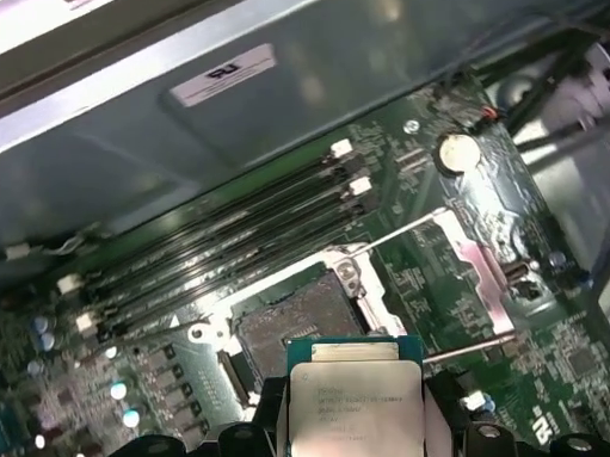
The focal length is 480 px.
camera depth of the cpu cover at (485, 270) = 238 mm
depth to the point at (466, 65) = 242 mm
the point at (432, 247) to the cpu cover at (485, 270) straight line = 29 mm
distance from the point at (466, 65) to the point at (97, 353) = 242 mm
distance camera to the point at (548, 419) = 233 mm
